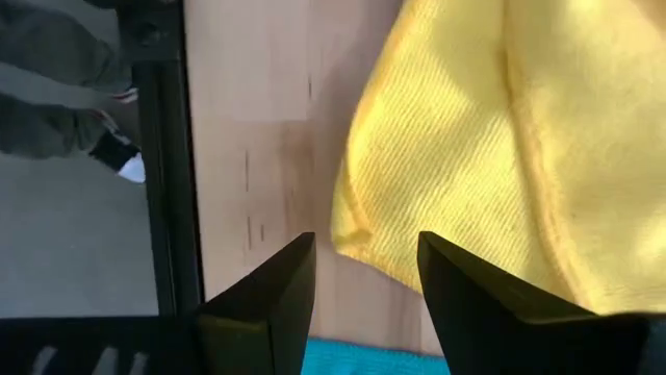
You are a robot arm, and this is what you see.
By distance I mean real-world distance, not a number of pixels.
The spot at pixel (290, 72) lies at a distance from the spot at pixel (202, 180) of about 5.9 cm.
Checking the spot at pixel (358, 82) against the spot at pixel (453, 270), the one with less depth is the spot at pixel (453, 270).
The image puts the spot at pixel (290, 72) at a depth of 13.8 cm.
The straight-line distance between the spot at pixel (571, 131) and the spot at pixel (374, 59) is 8.5 cm.
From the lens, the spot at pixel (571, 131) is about 13.5 cm away.
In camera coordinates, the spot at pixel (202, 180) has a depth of 14.4 cm.
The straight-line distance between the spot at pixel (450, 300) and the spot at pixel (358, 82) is 9.2 cm.
